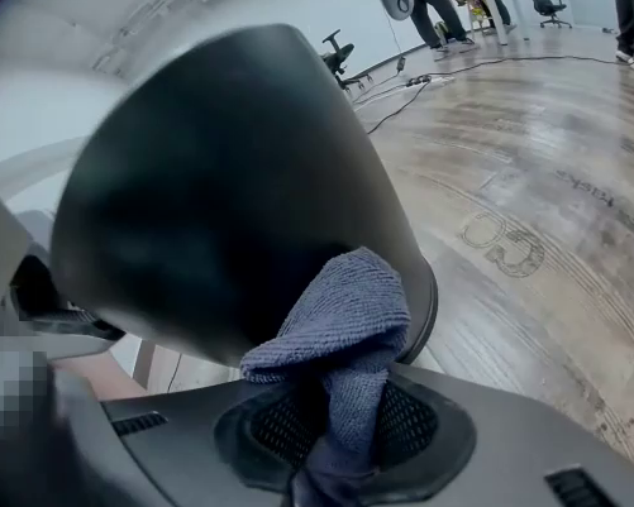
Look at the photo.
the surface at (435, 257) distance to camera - 22 cm
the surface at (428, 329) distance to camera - 17 cm
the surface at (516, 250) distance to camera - 15 cm
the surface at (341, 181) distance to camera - 10 cm
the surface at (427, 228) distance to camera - 25 cm
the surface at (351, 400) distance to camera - 7 cm
